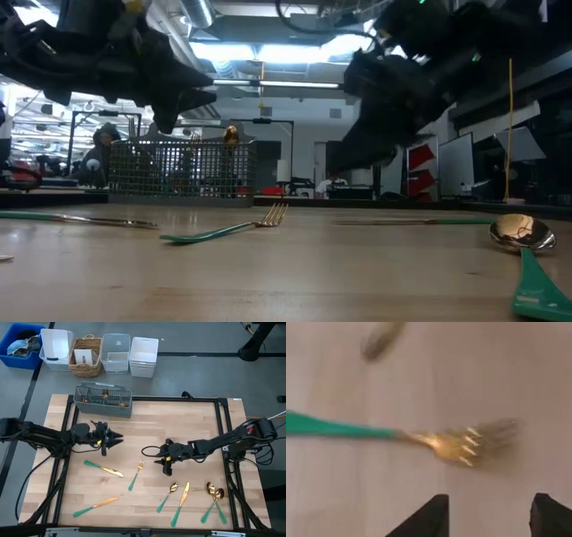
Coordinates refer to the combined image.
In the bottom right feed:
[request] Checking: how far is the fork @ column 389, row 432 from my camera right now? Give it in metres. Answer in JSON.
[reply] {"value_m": 0.213}
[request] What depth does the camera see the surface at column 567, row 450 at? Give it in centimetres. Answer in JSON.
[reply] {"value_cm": 17.2}
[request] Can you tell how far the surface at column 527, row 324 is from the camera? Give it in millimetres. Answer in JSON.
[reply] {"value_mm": 232}
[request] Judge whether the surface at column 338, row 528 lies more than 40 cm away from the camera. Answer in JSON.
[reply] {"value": false}
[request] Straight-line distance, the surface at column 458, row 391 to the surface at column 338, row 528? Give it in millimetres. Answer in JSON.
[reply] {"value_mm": 107}
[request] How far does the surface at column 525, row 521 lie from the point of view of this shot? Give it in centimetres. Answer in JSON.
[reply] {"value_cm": 15.9}
